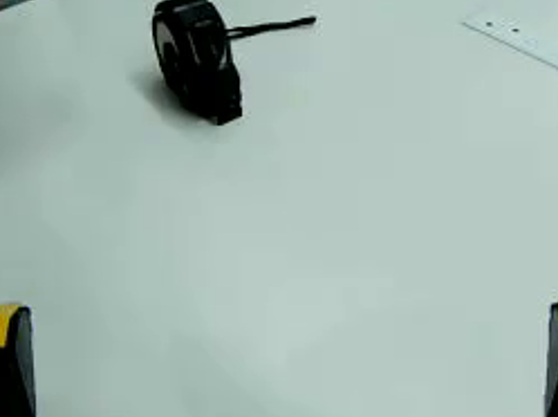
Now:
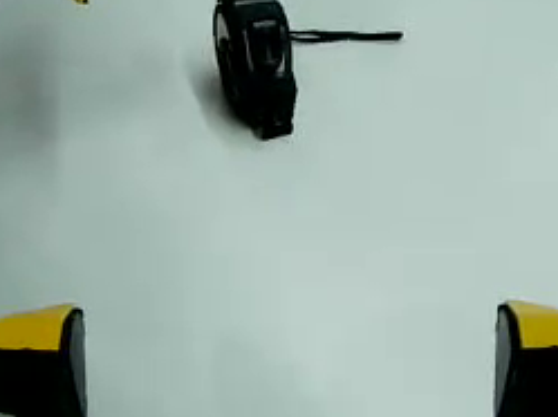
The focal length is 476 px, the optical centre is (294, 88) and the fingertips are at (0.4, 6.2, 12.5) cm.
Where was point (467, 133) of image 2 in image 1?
[392, 90]
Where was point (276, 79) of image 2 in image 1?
[220, 71]
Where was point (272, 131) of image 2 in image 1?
[225, 115]
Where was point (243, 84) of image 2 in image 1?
[191, 79]
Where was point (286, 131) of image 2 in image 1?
[237, 114]
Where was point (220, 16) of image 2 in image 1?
[161, 24]
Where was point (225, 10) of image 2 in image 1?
[165, 17]
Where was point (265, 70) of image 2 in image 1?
[211, 63]
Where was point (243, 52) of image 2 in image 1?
[189, 51]
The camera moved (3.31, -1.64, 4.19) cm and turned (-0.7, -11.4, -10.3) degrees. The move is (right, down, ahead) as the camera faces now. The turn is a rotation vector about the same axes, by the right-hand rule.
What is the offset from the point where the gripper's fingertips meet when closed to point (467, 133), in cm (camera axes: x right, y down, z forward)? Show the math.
Same point in image 1: (392, 90)
Lens distortion: too large to triangulate
Estimated depth ~ 35.3 cm
Right of the camera ~ 13.5 cm
Down from the camera ~ 3.5 cm
From the fingertips = (right, down, depth) - fingertips = (13.5, 3.5, 35.3) - (0.4, 6.2, 12.5) = (13.1, -2.7, 22.8) cm
If I closed now, would that point be between the fingertips? no
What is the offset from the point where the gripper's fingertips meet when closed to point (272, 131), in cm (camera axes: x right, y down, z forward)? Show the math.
Same point in image 1: (225, 115)
Lens distortion: small
Corrected for the turn = (225, 115) rotated by (0.7, 11.4, 10.3) degrees = (317, 105)
Disparity in x = 317 - 272 = 45 px
Pixels from centre = 317 - 294 = 23 px
Depth = (focal length * move right - pixels from centre * move ahead) / disparity = (476 * 3.31 - 23 * 4.19) / 45 = (1575.56 - 96.37) / 45 = 1479.19 / 45 = 32.9 cm
Right of the camera = (x - centre x) * depth / focal length = (272 - 294) * 32.9 / 476 = -1.5 cm
Down from the camera = (y - centre y) * depth / focal length = (131 - 88) * 32.9 / 476 = 3.0 cm
From the fingertips = (right, down, depth) - fingertips = (-1.5, 3.0, 32.9) - (0.4, 6.2, 12.5) = (-1.9, -3.2, 20.4) cm
If I closed now, would that point be between the fingertips? no
